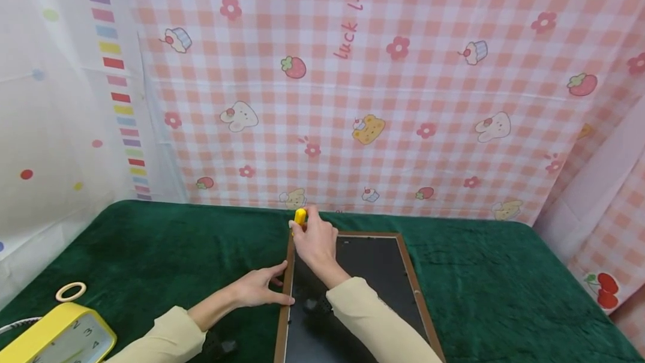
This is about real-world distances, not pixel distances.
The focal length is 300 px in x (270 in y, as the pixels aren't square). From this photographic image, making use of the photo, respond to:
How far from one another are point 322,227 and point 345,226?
0.725 feet

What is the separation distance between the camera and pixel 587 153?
0.647m

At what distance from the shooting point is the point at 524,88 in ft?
1.867

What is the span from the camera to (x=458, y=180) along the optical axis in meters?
0.680

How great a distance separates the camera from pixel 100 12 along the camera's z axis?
494 millimetres

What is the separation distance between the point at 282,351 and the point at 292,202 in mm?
378

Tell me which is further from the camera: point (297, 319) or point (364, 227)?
point (364, 227)

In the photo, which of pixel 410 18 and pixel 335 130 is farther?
pixel 335 130

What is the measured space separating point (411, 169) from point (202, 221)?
1.601 ft

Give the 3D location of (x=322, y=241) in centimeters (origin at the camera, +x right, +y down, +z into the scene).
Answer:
(0.0, 10.1, 45.2)

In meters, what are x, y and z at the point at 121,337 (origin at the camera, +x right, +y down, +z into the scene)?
(-0.294, 0.254, 0.425)

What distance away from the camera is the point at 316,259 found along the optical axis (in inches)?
17.00

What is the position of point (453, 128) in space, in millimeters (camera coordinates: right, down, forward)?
(262, -118, 612)

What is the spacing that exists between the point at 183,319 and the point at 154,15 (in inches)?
20.29

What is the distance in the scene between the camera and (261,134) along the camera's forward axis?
0.631 metres

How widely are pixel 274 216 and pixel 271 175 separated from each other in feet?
0.354

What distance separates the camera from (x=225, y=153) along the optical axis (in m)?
0.650

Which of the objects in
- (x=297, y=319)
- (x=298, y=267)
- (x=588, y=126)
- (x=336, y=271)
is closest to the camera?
(x=336, y=271)

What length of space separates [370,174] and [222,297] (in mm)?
411

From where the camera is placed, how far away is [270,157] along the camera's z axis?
66.3 centimetres

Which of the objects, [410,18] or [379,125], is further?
[379,125]

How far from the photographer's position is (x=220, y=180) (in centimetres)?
69.2

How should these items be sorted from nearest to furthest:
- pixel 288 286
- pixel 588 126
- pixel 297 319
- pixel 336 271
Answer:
pixel 336 271 → pixel 297 319 → pixel 288 286 → pixel 588 126
